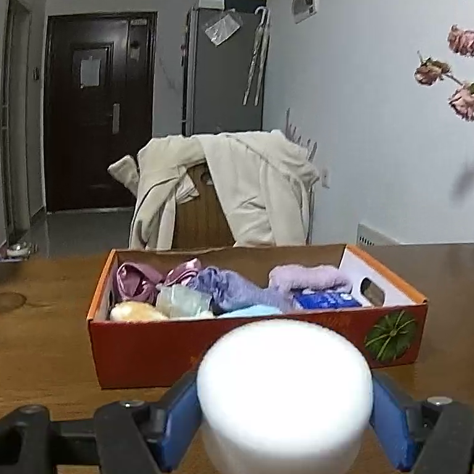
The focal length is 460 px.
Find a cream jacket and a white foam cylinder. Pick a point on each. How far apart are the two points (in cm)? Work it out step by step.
Cream jacket: at (241, 191), depth ≈ 130.9 cm
White foam cylinder: at (284, 407), depth ≈ 11.7 cm
Gap across the image ≈ 29.0 cm
Depth gap = 130.9 - 11.7 = 119.2 cm
Distance = sqrt(gap across the image^2 + depth gap^2) = sqrt(29.0^2 + 119.2^2) = 122.7 cm
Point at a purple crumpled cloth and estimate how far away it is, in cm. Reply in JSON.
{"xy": [229, 286], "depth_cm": 53.7}
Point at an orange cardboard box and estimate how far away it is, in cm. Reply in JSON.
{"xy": [146, 355], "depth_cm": 38.8}
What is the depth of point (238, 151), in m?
1.307
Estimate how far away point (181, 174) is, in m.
1.268
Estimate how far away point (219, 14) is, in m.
2.832
